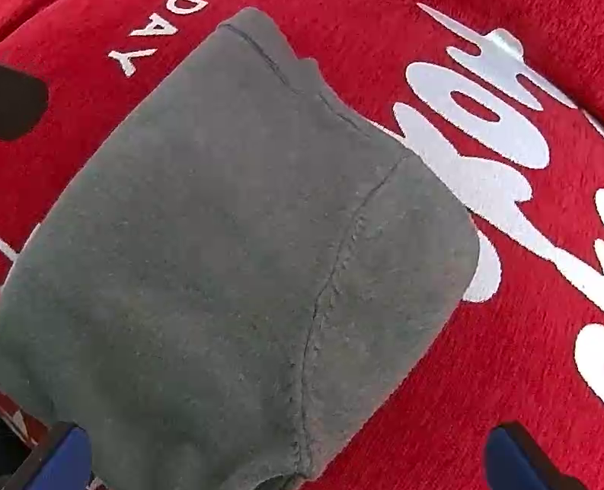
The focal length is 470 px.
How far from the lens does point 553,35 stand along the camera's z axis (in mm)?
321

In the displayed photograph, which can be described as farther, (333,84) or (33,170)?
(333,84)

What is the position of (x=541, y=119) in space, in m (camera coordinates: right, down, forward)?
(0.211, -0.116, 0.366)

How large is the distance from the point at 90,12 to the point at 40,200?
0.193 metres

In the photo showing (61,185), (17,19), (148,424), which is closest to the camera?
(148,424)

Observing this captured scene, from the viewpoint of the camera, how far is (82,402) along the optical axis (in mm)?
211

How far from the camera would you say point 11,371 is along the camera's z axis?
216mm

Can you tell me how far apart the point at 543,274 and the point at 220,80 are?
25.4 centimetres

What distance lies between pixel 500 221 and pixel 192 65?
0.232 meters

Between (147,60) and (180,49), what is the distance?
26mm

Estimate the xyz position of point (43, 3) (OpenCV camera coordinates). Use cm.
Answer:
(-25.4, -25.1, 37.3)

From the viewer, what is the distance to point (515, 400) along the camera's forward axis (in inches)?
10.60

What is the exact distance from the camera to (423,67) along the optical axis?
1.175ft

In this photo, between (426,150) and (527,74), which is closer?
(426,150)

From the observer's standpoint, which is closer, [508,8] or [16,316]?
[16,316]

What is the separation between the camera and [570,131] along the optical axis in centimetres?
37.0

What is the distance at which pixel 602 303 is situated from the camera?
307 millimetres

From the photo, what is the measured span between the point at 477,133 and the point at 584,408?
220 mm

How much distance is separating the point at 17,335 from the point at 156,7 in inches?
11.28

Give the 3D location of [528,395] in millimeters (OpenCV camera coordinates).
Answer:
(150, 95, 272)

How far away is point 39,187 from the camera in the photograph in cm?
27.8

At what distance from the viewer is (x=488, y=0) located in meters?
0.347

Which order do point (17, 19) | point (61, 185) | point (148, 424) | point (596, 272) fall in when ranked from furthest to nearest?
point (17, 19) > point (596, 272) > point (61, 185) > point (148, 424)
